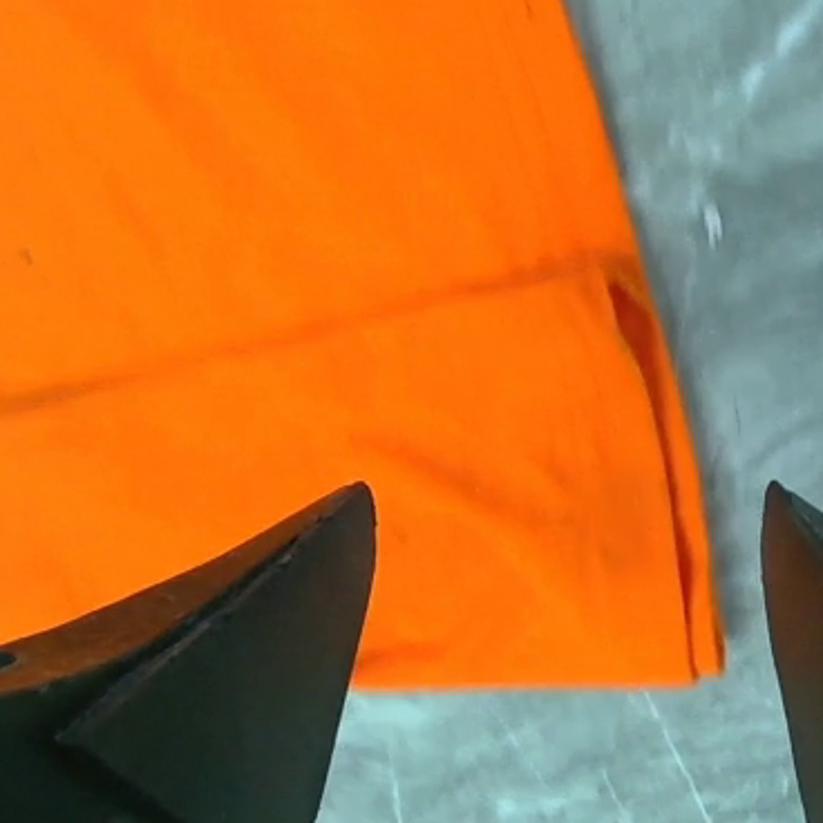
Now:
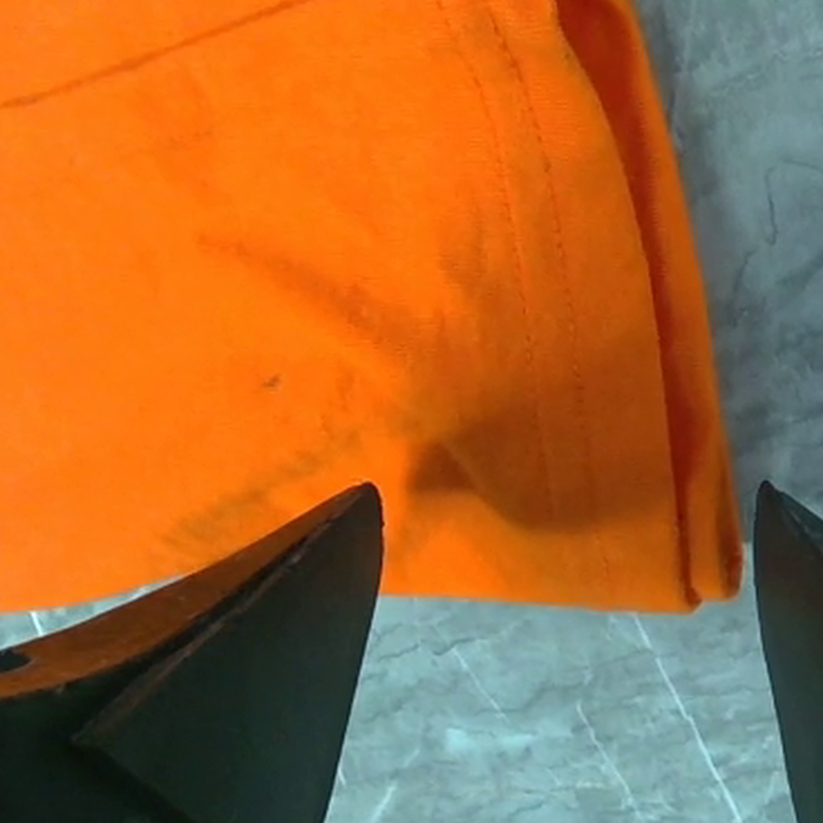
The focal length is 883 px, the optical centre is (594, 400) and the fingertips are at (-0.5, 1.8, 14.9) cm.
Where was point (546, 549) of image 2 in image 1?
[586, 642]
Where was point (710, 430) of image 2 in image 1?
[703, 560]
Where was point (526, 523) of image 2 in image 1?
[572, 625]
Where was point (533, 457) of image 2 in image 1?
[582, 580]
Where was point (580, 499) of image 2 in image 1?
[614, 607]
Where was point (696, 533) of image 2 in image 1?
[695, 631]
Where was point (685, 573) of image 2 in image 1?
[689, 653]
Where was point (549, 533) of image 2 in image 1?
[589, 631]
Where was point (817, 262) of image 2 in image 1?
[767, 450]
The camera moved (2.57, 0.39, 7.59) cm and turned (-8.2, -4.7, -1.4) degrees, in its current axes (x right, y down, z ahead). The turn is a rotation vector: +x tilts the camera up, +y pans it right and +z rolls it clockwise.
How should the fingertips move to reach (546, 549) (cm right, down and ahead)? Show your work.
Same point in image 1: (586, 642)
Lens distortion: small
With the camera's turn undone = (586, 642) rotated by (8.2, 4.7, 1.4) degrees = (654, 511)
Disparity in x = 654 - 546 = 108 px
Pixels from centre = 654 - 594 = 60 px
Depth = (focal length * move right - pixels from centre * move ahead) / disparity = (883 * 2.57 - 60 * 7.59) / 108 = (2269.31 - 455.4) / 108 = 1813.91 / 108 = 16.8 cm
Right of the camera = (x - centre x) * depth / focal length = (546 - 594) * 16.8 / 883 = -0.9 cm
Down from the camera = (y - centre y) * depth / focal length = (549 - 400) * 16.8 / 883 = 2.8 cm
From the fingertips = (right, down, depth) - fingertips = (-0.9, 2.8, 16.8) - (-0.5, 1.8, 14.9) = (-0.4, 1.0, 1.9) cm
Between the fingers? no
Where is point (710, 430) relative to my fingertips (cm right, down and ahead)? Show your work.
Same point in image 1: (703, 560)
Lens distortion: small
With the camera's turn undone = (703, 560) rotated by (8.2, 4.7, 1.4) degrees = (773, 437)
Disparity in x = 773 - 710 = 63 px
Pixels from centre = 773 - 594 = 179 px
Depth = (focal length * move right - pixels from centre * move ahead) / disparity = (883 * 2.57 - 179 * 7.59) / 63 = (2269.31 - 1358.61) / 63 = 910.7 / 63 = 14.5 cm
Right of the camera = (x - centre x) * depth / focal length = (710 - 594) * 14.5 / 883 = 1.9 cm
Down from the camera = (y - centre y) * depth / focal length = (430 - 400) * 14.5 / 883 = 0.5 cm
From the fingertips = (right, down, depth) - fingertips = (1.9, 0.5, 14.5) - (-0.5, 1.8, 14.9) = (2.4, -1.3, -0.4) cm
Between the fingers? maybe
